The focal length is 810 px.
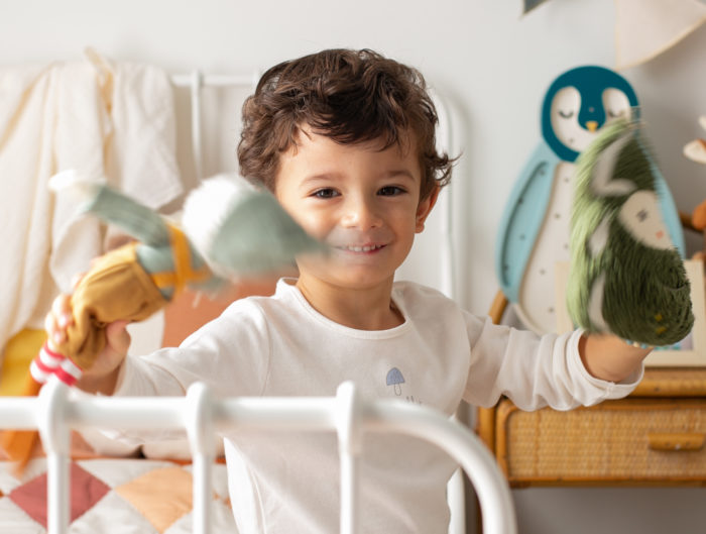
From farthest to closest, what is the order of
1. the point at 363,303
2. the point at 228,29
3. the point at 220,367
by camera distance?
1. the point at 228,29
2. the point at 363,303
3. the point at 220,367

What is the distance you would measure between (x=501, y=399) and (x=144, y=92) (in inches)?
39.1

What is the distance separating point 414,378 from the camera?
907 millimetres

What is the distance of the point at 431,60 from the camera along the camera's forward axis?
188cm

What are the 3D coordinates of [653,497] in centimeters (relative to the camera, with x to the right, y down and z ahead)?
(70, 54, 191)

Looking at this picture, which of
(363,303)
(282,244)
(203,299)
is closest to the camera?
(282,244)

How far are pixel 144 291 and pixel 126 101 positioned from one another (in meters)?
1.30

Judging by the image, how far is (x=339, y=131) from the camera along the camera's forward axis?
0.84 metres

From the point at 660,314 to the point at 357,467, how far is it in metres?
0.35

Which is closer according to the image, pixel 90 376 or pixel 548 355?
pixel 90 376

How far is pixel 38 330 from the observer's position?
1665 millimetres

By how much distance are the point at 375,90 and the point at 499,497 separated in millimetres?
520

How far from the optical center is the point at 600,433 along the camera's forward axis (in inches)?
59.2

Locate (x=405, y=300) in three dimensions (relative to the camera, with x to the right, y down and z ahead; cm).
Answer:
(7, 4, 101)

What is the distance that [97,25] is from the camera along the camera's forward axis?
186 centimetres

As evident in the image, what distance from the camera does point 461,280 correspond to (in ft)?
6.23

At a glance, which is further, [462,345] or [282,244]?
[462,345]

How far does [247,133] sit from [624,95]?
110 cm

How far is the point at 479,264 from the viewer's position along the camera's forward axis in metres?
1.91

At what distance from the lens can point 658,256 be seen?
2.32ft

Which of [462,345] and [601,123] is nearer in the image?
[462,345]

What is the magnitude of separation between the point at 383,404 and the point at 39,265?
1322mm

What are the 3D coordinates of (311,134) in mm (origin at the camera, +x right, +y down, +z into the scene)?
(-44, -138, 854)
